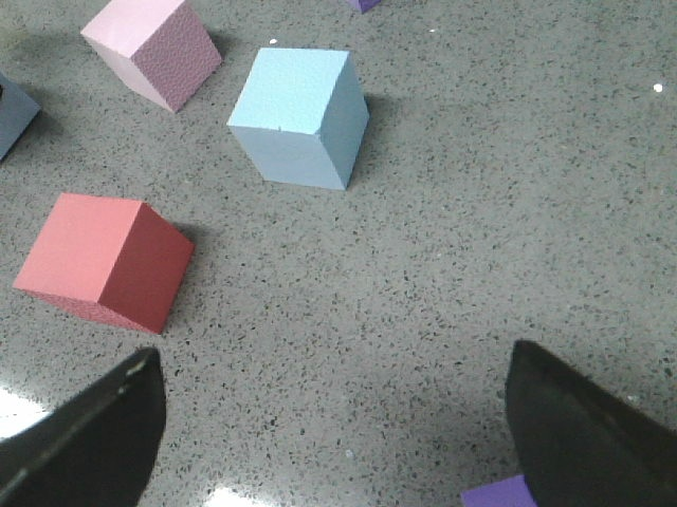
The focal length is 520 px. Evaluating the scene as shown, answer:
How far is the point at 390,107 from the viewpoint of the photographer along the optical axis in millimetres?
355

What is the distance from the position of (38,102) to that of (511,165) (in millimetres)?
395

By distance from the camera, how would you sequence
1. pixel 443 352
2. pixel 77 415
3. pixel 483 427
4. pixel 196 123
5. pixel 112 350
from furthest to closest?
pixel 196 123 > pixel 112 350 > pixel 443 352 > pixel 483 427 > pixel 77 415

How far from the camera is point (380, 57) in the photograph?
0.38 m

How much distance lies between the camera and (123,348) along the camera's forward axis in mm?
325

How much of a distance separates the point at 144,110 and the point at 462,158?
0.25m

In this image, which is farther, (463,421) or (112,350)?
(112,350)

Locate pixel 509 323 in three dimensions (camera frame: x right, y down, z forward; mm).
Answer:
(91, 43, 272)

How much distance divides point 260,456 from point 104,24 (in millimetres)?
313

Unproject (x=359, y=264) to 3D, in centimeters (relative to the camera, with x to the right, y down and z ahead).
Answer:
(1.4, 1.4, 30.9)

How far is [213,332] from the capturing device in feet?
1.03

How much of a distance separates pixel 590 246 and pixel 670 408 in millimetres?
85

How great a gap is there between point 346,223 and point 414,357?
0.09 m

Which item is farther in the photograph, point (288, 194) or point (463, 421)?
point (288, 194)

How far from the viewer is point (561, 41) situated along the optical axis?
1.123ft

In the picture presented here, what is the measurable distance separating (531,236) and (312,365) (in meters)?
0.14

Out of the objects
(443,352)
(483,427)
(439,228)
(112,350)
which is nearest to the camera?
(483,427)

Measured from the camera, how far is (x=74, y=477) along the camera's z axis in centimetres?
7.9

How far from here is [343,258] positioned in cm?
31.3

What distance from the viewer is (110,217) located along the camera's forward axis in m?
0.29

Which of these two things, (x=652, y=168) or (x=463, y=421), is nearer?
(x=463, y=421)

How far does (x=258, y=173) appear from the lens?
358mm

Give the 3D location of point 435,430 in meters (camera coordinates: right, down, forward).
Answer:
(0.049, 0.094, 0.259)
